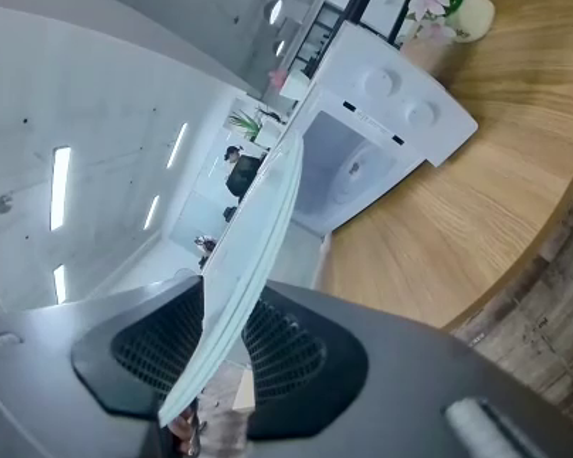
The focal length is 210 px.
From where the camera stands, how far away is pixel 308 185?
0.676m

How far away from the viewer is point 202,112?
4.390m

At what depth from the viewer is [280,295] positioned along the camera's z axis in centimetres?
9.7

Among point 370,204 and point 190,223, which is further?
point 190,223

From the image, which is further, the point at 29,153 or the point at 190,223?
the point at 190,223

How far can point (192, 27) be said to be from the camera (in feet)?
6.563

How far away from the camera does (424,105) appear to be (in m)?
0.255

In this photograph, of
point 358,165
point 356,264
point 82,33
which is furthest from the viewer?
point 82,33

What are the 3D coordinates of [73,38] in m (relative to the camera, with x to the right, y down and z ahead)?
(-2.218, -1.975, 0.964)

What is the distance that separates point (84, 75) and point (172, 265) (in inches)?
189.15

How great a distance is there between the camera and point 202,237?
18.103 feet

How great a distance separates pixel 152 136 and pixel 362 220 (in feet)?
15.141

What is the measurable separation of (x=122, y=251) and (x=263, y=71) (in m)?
6.142

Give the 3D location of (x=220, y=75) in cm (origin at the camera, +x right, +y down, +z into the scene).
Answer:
(-88.0, -223.4, 252.5)

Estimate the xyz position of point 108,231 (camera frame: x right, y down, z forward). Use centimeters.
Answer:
(-395.3, 26.9, 387.3)

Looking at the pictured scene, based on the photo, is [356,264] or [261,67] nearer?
[356,264]

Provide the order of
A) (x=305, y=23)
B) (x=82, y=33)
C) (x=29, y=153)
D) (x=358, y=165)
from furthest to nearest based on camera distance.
(x=305, y=23)
(x=29, y=153)
(x=82, y=33)
(x=358, y=165)

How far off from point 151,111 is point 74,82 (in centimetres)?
180.0

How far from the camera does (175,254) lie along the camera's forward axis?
540.7 centimetres

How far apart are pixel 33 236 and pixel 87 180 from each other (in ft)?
4.171

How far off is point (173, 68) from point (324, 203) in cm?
424.0

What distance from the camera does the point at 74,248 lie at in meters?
2.995

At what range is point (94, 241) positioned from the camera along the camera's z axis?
3519 millimetres
